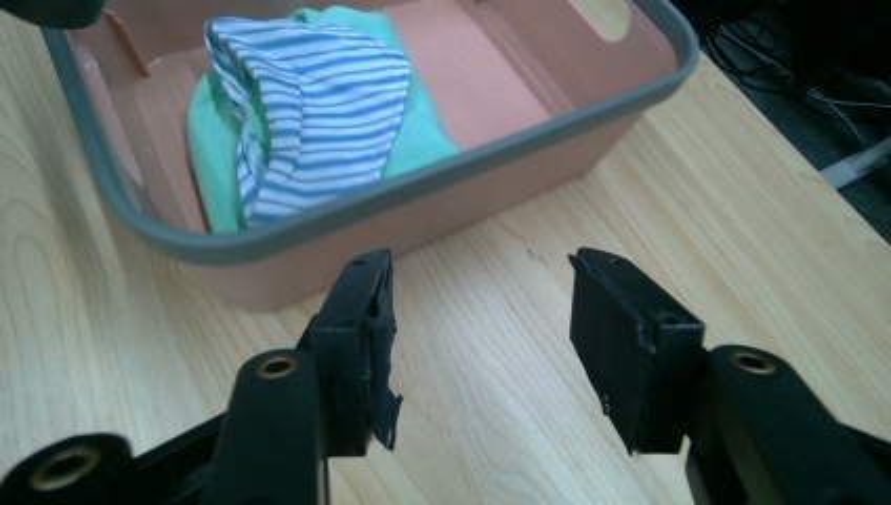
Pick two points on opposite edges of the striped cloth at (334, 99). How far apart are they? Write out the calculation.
Real span ≈ 8.9 cm
Endpoints: (241, 120), (407, 83)
Apparent span = √((407 − 241)² + (120 − 83)²) = 170 px
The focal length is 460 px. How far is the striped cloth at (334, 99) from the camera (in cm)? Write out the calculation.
Depth = focal length × real span ÷ apparent span = 460 × 8.9 ÷ 170 = 24.1 cm
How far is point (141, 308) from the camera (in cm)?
21.0
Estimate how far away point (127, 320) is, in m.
0.21
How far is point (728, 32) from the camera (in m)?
1.55
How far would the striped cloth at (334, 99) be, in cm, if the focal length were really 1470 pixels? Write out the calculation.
Depth = focal length × real span ÷ apparent span = 1470 × 8.9 ÷ 170 = 77.0 cm
